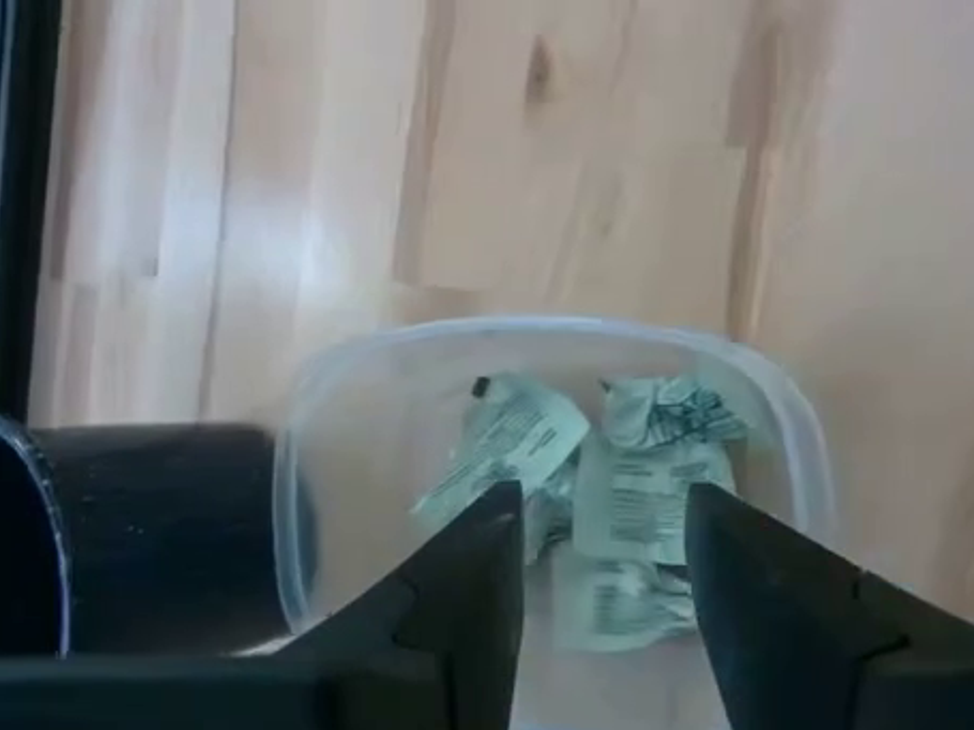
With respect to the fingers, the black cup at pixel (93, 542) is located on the left.
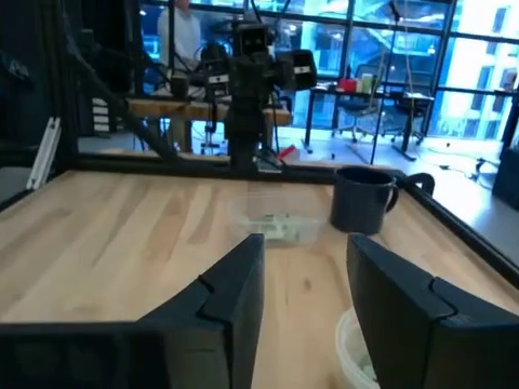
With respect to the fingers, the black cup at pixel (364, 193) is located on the right.
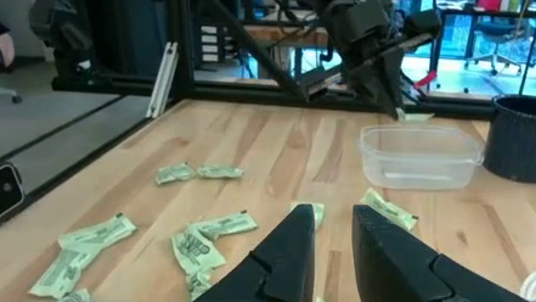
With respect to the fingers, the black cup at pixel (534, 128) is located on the right.
